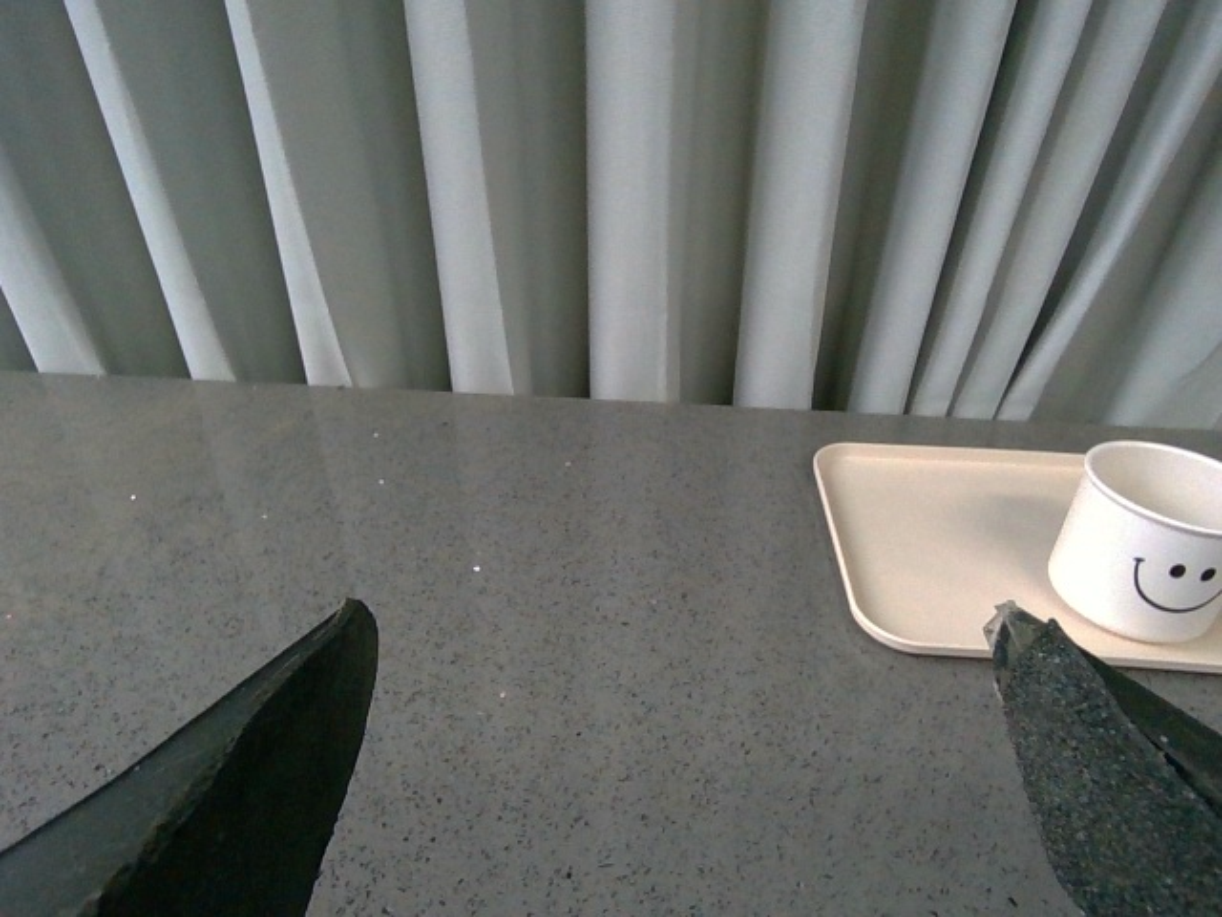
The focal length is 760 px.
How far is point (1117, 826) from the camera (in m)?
0.077
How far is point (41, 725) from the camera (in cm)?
37.9
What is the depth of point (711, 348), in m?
0.696
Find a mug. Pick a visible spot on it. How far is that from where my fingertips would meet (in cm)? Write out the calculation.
Where the fingertips would meet: pixel (675, 630), depth: about 10.2 cm
Mug: pixel (1144, 545), depth: about 38.8 cm
Forward = object depth - fingertip depth = 38.8 - 10.2 = 28.6 cm
Right of the fingertips: about 26.6 cm
Down from the fingertips: about 1.7 cm
Total distance = sqrt(forward^2 + right^2 + down^2) = sqrt(28.6^2 + 26.6^2 + 1.7^2) = 39.1 cm
